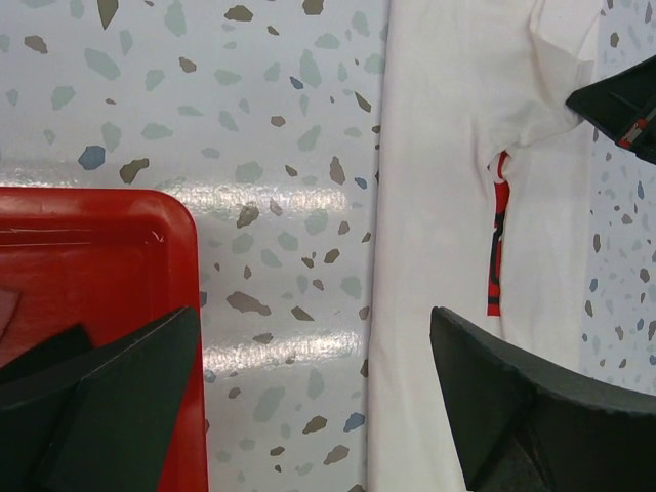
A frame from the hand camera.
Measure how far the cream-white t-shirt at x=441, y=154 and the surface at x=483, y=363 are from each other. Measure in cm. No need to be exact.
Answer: roughly 26 cm
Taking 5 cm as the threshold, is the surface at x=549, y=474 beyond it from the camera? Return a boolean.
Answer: true
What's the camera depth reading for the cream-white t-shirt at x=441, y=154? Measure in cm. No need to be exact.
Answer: roughly 33 cm
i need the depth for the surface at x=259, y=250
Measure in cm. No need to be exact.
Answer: roughly 27 cm
